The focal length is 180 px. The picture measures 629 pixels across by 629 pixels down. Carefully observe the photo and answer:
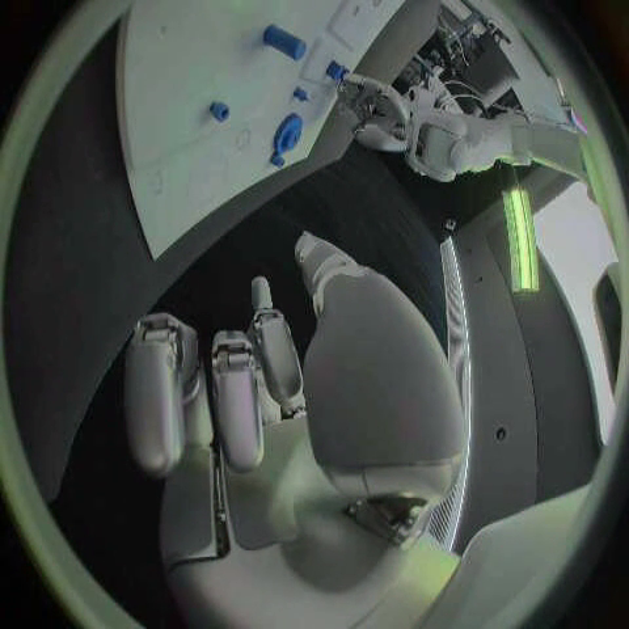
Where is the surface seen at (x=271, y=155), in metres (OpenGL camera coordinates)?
(-0.064, 0.217, -0.250)

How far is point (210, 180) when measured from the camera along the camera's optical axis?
0.564ft

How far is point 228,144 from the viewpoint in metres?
0.157

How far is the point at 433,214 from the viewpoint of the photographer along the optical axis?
226.4 centimetres

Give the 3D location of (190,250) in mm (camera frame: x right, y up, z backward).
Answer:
(-191, 82, -239)

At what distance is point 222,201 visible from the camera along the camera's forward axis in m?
0.223

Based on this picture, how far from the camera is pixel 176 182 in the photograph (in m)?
0.129

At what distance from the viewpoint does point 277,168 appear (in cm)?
29.9

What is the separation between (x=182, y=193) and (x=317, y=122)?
0.968ft

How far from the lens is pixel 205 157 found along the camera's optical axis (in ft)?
0.463

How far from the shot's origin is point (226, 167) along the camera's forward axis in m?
0.180

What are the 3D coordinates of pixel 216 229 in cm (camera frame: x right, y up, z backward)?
(-16.5, 12.1, -27.6)

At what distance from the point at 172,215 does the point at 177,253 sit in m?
0.074

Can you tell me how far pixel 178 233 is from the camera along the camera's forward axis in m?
0.181
